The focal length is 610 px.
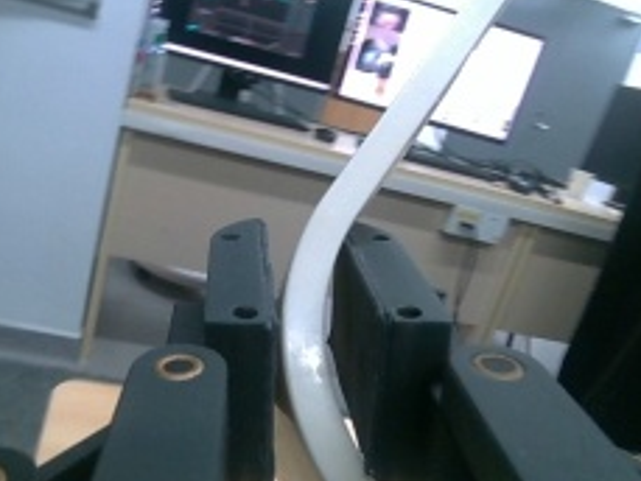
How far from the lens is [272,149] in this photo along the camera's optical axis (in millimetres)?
1520

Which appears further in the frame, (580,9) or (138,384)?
(580,9)

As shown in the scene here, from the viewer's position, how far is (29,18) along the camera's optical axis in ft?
4.160

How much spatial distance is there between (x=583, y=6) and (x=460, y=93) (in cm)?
84.2

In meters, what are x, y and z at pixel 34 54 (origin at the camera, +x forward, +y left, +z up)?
(1.296, 0.646, 0.423)

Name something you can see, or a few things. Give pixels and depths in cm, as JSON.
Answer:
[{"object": "desk", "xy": [480, 194], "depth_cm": 170.5}]

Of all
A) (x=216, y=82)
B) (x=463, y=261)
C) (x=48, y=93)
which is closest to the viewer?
(x=48, y=93)

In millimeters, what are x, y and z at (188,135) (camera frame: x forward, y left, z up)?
(1456, 324, 257)

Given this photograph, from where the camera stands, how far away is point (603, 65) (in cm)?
253.1

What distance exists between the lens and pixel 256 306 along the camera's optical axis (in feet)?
0.266

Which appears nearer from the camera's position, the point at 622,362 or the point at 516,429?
the point at 516,429

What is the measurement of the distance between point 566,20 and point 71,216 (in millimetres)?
1990

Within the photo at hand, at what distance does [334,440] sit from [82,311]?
5.251 feet

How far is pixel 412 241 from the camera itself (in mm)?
1716

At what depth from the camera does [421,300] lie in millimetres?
82

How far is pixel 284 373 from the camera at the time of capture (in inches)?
3.29

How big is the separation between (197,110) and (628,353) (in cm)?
122.7

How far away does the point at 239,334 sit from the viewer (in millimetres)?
78
